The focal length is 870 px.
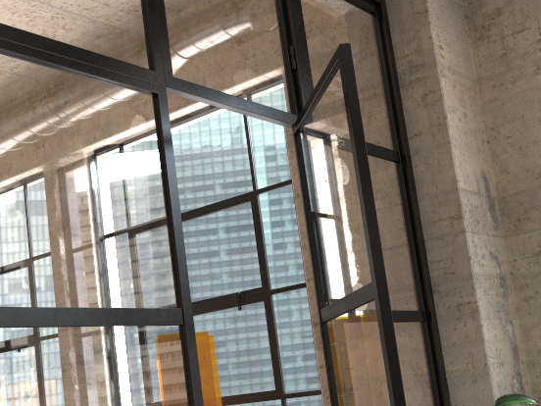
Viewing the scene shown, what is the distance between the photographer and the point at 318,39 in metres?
3.82

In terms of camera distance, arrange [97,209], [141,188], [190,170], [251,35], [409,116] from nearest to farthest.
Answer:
[97,209] → [141,188] → [251,35] → [409,116] → [190,170]

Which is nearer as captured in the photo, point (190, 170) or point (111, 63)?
point (111, 63)

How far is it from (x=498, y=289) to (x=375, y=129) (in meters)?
0.95

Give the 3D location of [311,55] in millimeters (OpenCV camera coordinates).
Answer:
(167, -616, 3735)

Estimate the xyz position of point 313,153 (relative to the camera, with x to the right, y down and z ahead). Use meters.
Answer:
(0.15, -0.18, 3.24)

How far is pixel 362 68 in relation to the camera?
13.4 ft

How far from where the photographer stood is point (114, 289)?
8.09ft

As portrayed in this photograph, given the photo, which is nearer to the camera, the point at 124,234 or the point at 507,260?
the point at 124,234

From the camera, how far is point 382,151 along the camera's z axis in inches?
160

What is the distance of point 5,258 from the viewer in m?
2.18

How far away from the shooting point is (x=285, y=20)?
3.60 metres

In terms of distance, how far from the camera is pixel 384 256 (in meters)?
3.86

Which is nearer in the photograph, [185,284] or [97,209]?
[97,209]

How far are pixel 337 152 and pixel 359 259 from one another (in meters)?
0.38

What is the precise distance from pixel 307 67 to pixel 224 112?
2.02 m

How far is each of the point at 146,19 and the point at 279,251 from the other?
8.37 ft

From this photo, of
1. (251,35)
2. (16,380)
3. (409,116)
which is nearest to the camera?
(16,380)

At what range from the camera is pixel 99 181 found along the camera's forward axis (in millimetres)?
2524

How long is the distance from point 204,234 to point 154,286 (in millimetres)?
2981

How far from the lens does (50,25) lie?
8.26ft

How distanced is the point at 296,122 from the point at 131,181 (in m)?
0.96

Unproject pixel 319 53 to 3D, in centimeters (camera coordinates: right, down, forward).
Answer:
(20, -63, 380)
